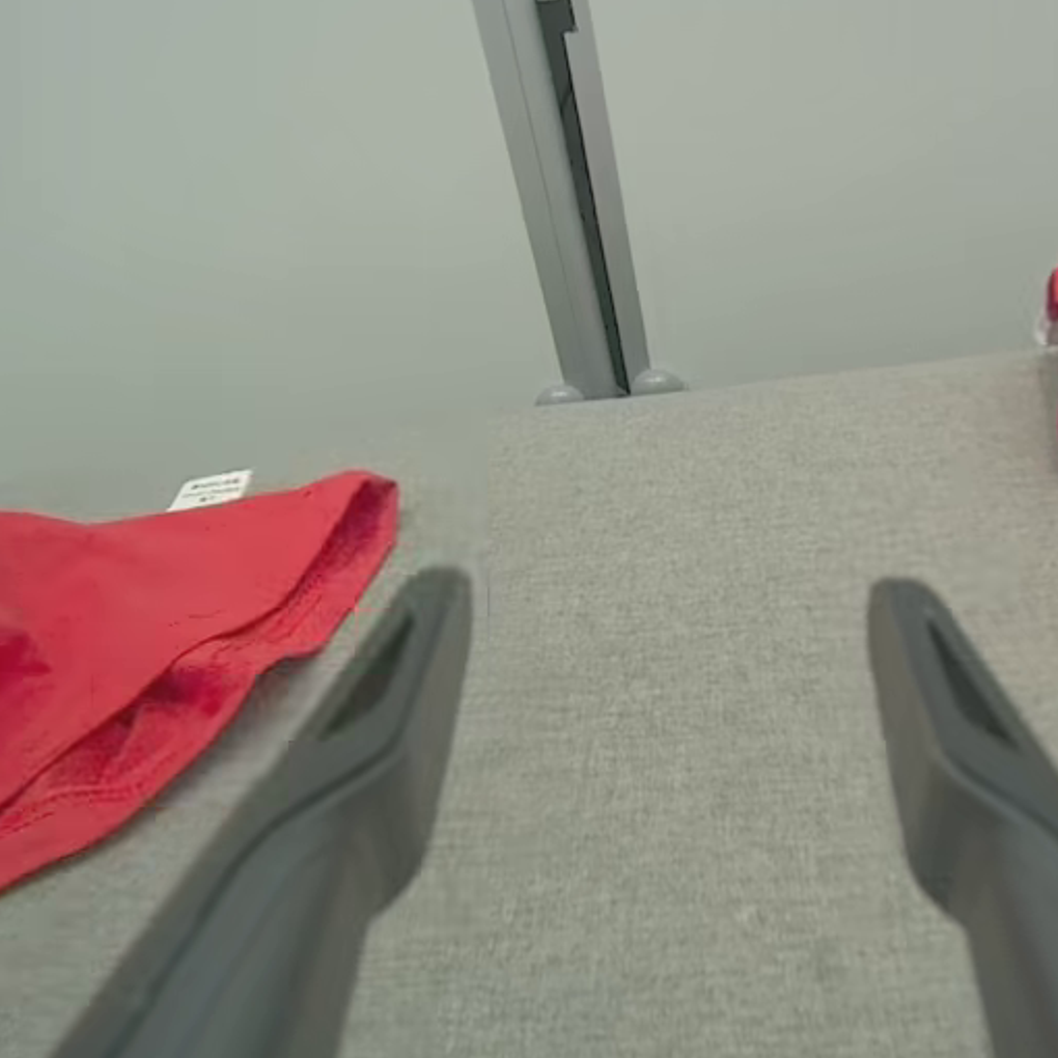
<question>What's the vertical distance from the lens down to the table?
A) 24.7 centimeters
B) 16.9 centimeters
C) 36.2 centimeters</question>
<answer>B)</answer>
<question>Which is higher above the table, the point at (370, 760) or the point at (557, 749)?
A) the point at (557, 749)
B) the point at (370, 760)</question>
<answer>B)</answer>
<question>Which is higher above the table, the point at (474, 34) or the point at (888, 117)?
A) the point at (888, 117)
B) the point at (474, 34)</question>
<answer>B)</answer>
